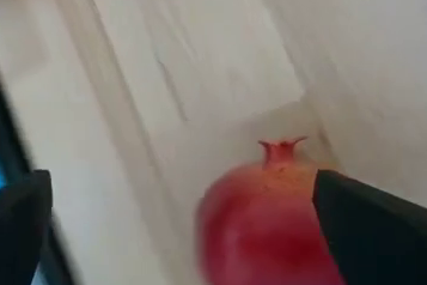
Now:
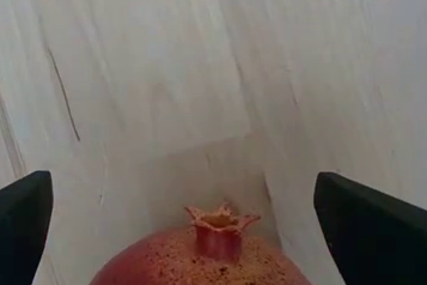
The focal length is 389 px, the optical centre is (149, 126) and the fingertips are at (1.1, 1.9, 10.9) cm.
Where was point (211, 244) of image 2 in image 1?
[273, 155]
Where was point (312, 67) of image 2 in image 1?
[343, 47]
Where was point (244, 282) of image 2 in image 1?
[296, 169]
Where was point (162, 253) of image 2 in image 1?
[245, 168]
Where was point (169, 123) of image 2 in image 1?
[246, 98]
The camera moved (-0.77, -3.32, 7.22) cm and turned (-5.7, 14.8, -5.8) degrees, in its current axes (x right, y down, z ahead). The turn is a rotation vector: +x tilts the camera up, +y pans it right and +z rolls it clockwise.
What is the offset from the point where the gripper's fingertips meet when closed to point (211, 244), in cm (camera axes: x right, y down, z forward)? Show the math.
In image 1: (273, 155)
Lens distortion: small
With the camera's turn undone = (273, 155) rotated by (5.7, -14.8, 5.8) degrees = (167, 122)
Disparity in y = 122 − 244 = -122 px
Pixels from centre = 122 − 126 = -4 px
Depth = (focal length × move down − pixels from centre × move ahead) ÷ disparity = (389 × (-3.32) − (-4) × 7.22) ÷ (-122) = (-1291.48 − (-28.88)) ÷ (-122) = -1262.6 ÷ (-122) = 10.3 cm
Right of the camera = (x − centre x) × depth ÷ focal length = (211 − 149) × 10.3 ÷ 389 = 1.6 cm
Down from the camera = (y − centre y) × depth ÷ focal length = (244 − 126) × 10.3 ÷ 389 = 3.1 cm
Offset = (right, down, depth) − fingertips = (1.6, 3.1, 10.3) − (1.1, 1.9, 10.9) = (0.5, 1.2, -0.6) cm
Between the fingers? yes
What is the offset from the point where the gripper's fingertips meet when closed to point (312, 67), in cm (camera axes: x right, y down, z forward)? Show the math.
In image 1: (343, 47)
Lens distortion: small
With the camera's turn undone = (343, 47) rotated by (5.7, -14.8, 5.8) degrees = (241, 29)
Disparity in x = 241 − 312 = -71 px
Pixels from centre = 241 − 149 = 92 px
Depth = (focal length × move right − pixels from centre × move ahead) ÷ disparity = (389 × (-0.77) − 92 × 7.22) ÷ (-71) = (-299.53 − 664.24) ÷ (-71) = -963.77 ÷ (-71) = 13.6 cm
Right of the camera = (x − centre x) × depth ÷ focal length = (312 − 149) × 13.6 ÷ 389 = 5.7 cm
Down from the camera = (y − centre y) × depth ÷ focal length = (67 − 126) × 13.6 ÷ 389 = -2.1 cm
Offset = (right, down, depth) − fingertips = (5.7, -2.1, 13.6) − (1.1, 1.9, 10.9) = (4.6, -4.0, 2.7) cm
Between the fingers? no
